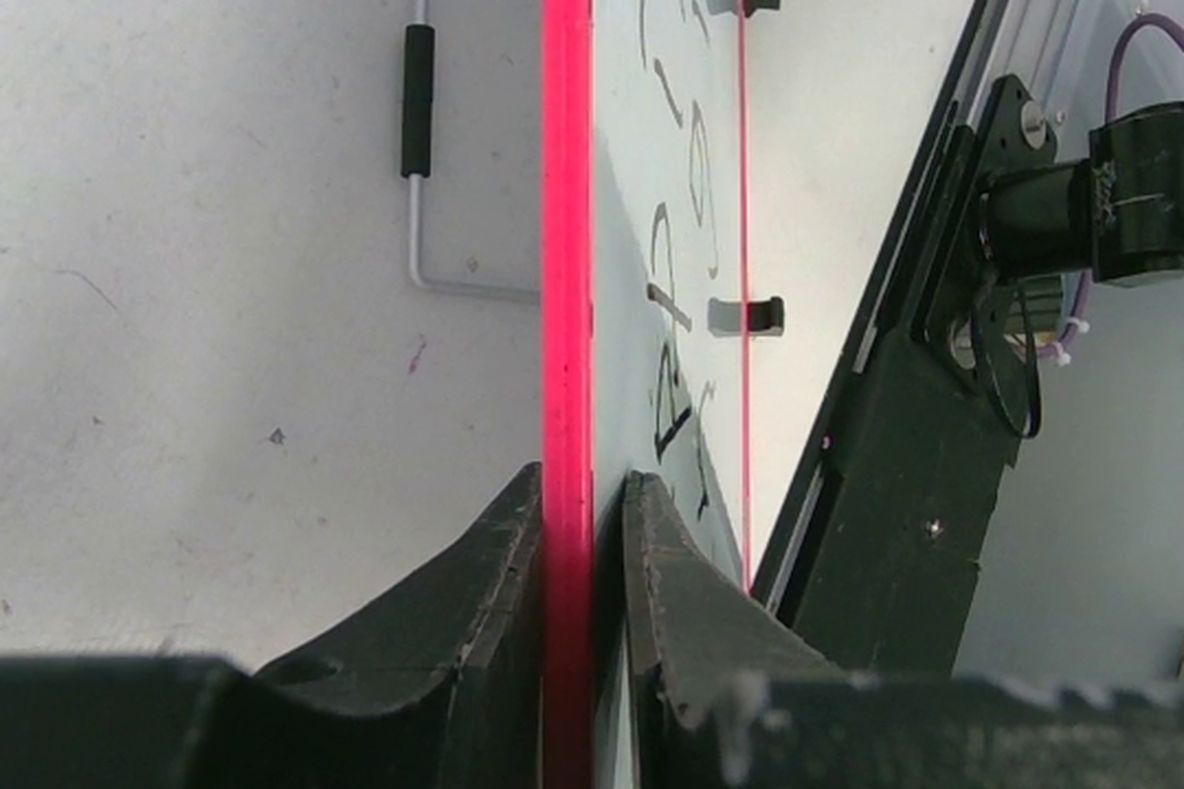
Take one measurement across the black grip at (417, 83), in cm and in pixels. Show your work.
Actual size ~ 5.4 cm
Endpoints: (414, 175), (420, 25)
Size in pixels = sqrt((420 - 414)**2 + (175 - 25)**2) = 150 px
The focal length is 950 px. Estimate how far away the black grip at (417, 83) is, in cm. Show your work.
Depth = focal length * actual size / size in pixels = 950 * 5.4 / 150 = 34.2 cm
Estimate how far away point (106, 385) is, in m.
0.273
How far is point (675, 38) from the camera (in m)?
0.186
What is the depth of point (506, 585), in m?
0.096
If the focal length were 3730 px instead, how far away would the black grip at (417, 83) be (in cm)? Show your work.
Depth = focal length * actual size / size in pixels = 3730 * 5.4 / 150 = 134.3 cm
